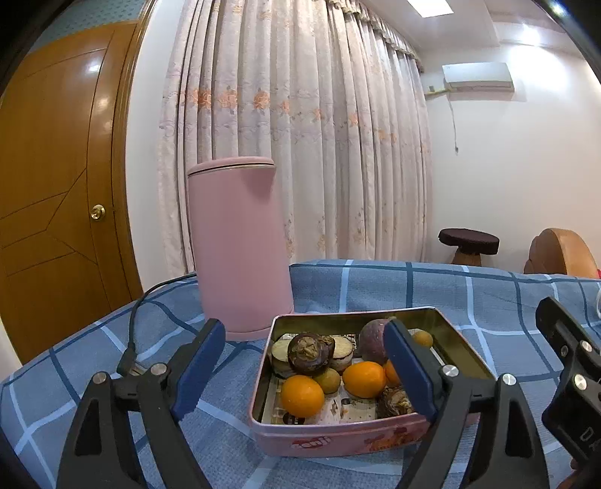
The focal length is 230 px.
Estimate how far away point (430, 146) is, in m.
1.96
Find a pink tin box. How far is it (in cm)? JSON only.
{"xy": [361, 437], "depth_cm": 11.8}
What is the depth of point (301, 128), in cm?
107.1
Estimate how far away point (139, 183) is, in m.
0.71
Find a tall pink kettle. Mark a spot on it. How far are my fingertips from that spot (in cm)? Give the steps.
Where the fingertips would meet: at (302, 319), depth ≈ 13.1 cm
Tall pink kettle: at (236, 228), depth ≈ 25.2 cm
Forward = object depth - fingertip depth = 25.2 - 13.1 = 12.1 cm
Right of the fingertips ≈ -7.4 cm
Down from the fingertips ≈ -7.0 cm
Distance = sqrt(forward^2 + right^2 + down^2) = sqrt(12.1^2 + (-7.4)^2 + (-7.0)^2) = 15.8 cm
